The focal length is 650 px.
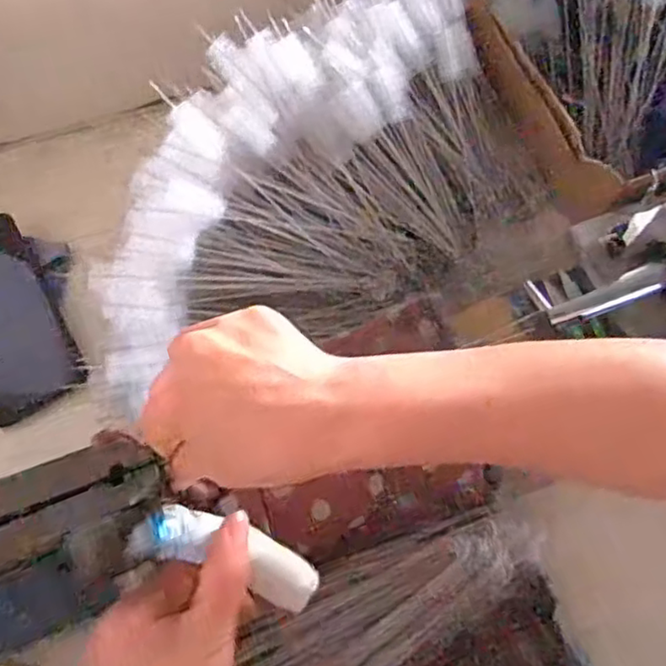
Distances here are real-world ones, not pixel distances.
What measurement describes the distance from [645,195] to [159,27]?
460 mm

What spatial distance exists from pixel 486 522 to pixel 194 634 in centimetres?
20.7

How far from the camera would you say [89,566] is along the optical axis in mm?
319

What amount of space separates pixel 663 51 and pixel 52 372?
58.5 cm

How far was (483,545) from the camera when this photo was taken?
1.479 ft

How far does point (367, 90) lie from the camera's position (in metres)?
0.457

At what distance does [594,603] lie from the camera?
47.9 cm

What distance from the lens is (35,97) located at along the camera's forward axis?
1.934 feet

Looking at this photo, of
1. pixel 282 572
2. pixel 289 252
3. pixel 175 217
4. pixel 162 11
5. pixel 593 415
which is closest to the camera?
pixel 593 415

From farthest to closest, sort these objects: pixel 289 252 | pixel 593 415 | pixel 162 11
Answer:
pixel 162 11 > pixel 289 252 > pixel 593 415

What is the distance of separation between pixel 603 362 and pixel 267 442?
0.145 meters

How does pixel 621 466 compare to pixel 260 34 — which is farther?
pixel 260 34

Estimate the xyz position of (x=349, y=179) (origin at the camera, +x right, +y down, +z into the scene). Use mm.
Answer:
(13, -122, 489)

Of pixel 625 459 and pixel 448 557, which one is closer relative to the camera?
pixel 625 459

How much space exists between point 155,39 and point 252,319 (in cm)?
42.1

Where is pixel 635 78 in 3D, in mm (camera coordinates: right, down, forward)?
(271, -230, 549)

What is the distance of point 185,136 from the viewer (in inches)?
16.08

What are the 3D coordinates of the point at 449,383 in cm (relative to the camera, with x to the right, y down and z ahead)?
(5.0, 1.8, 28.0)

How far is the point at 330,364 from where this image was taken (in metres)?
0.301

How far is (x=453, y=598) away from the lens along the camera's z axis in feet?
1.459

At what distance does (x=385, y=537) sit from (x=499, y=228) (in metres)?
0.264

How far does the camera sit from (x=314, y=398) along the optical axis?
281mm

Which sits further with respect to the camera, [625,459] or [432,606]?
[432,606]
